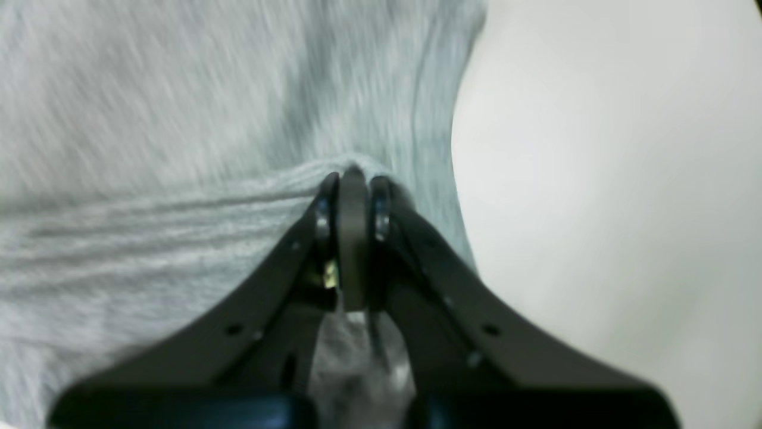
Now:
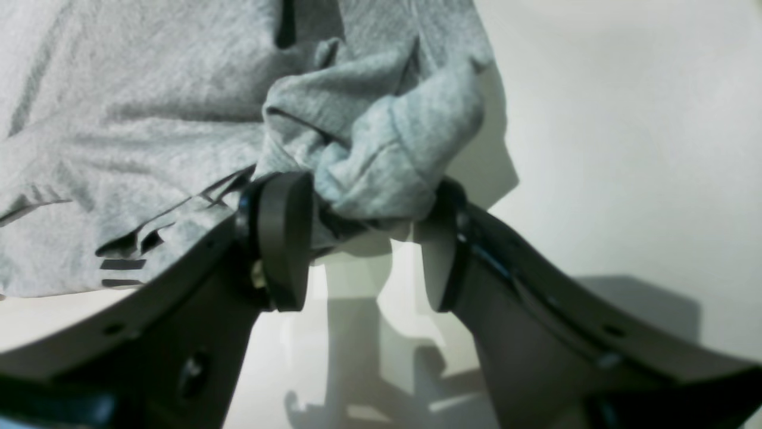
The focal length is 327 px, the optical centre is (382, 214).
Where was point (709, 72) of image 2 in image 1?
[603, 302]
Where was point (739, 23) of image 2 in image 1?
[621, 272]
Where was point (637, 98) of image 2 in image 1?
[564, 311]
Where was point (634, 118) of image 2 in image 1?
[561, 325]
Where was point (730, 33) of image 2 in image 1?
[617, 278]
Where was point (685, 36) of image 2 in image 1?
[593, 274]
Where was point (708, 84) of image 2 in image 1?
[602, 309]
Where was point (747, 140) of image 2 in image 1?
[619, 348]
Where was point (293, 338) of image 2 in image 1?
out of view
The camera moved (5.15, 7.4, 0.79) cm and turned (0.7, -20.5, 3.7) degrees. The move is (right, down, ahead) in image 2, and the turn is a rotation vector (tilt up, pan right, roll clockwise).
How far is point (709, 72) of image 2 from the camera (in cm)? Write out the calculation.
Match in image 1: (603, 302)
Lens distortion: small
Corrected for the turn = (603, 302) rotated by (-0.7, 20.5, -3.7) degrees = (852, 320)
Disparity in y = 320 - 72 = 248 px
Pixels from centre = 320 - 214 = 106 px
Depth = (focal length * move down - pixels from centre * move ahead) / disparity = (327 * 7.4 - 106 * 0.79) / 248 = (2419.8 - 83.74) / 248 = 2336.06 / 248 = 9.4 cm
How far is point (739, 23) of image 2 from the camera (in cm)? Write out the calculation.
Match in image 1: (621, 272)
Lens distortion: too large to triangulate
Depth ≈ 9.1 cm
